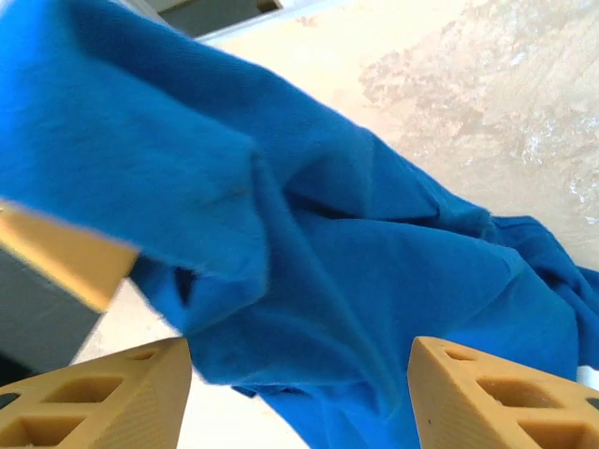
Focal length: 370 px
Input: The point at (570, 105) is how far from the camera (m)? Roughly is fine.
Output: 0.32 m
Input: Say how far the point at (168, 136) is from the point at (570, 105). I need it in m. Roughly is fine.
Output: 0.37 m
Input: Length of the straight line joining the point at (461, 43) and the point at (421, 344) (m)? Roughly is fine.
Output: 0.42 m
Input: Is the point at (461, 43) more distant from the camera than 0.6 m? Return a boolean.
Output: False
Input: how far is the point at (596, 132) from the point at (445, 354) in real life
I need it in m. Roughly is fine.
Output: 0.32 m
Input: camera to the point at (168, 136) distance pls
I need it in m. Roughly is fine.
Output: 0.07 m
